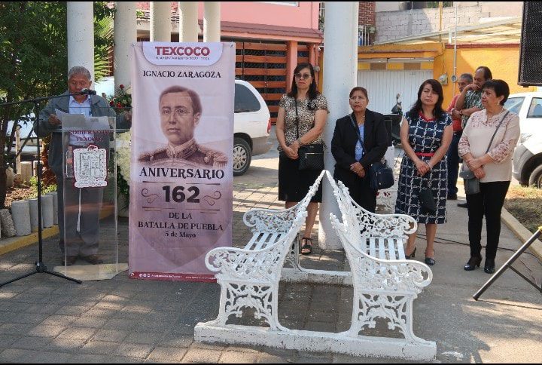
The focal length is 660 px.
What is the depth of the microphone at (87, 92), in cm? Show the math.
Edge pixels: (77, 92), (96, 92)
True size across the line of sight: about 17.4 cm
Apparent size = 96 - 77 = 19 px
Depth = focal length * true size / apparent size = 660 * 17.4 / 19 = 604.4 cm
